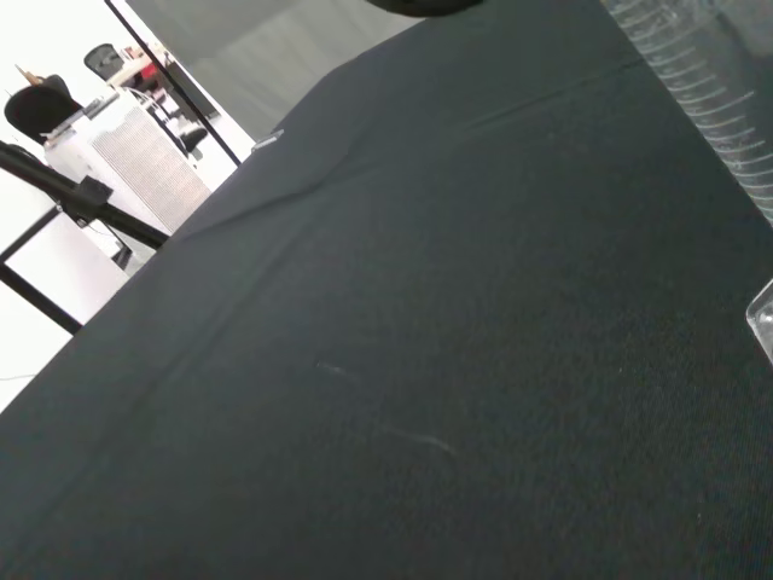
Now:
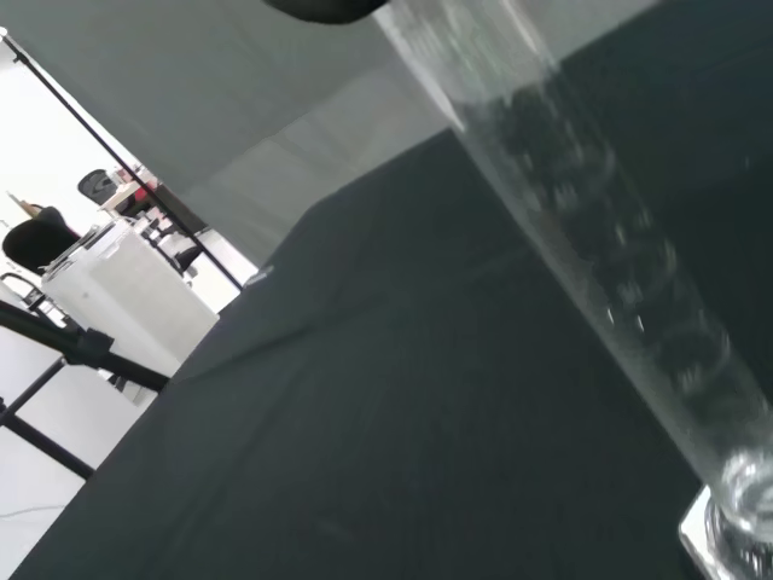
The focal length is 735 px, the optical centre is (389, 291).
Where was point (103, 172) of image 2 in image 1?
[110, 46]
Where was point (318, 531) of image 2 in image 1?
[317, 374]
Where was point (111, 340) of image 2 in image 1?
[110, 191]
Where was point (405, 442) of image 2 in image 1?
[416, 291]
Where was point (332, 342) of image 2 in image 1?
[342, 198]
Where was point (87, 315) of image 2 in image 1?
hidden
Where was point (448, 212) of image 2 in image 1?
[477, 69]
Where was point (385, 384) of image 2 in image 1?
[398, 236]
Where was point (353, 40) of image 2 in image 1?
out of view
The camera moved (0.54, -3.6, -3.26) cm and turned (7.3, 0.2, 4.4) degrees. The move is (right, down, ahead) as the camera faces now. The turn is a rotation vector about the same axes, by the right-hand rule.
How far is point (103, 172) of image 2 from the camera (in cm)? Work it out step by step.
Match in image 1: (110, 46)
Lens distortion: small
Corrected for the turn = (110, 46) rotated by (-7.3, -0.2, -4.4) degrees = (102, 167)
Disparity in y = 167 - 172 = -5 px, too small to triangulate
Depth by eye ≈ 690.2 cm
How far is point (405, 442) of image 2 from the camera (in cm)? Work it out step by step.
Match in image 1: (416, 291)
Lens distortion: small
Corrected for the turn = (416, 291) rotated by (-7.3, -0.2, -4.4) degrees = (417, 383)
Disparity in y = 383 - 442 = -59 px
Pixels from centre = 383 - 291 = 92 px
Depth = (focal length × move down - pixels from centre × move ahead) / disparity = (735 × (-3.6) - 92 × (-3.26)) / (-59) = (-2646 - (-299.92)) / (-59) = -2346.08 / (-59) = 39.8 cm
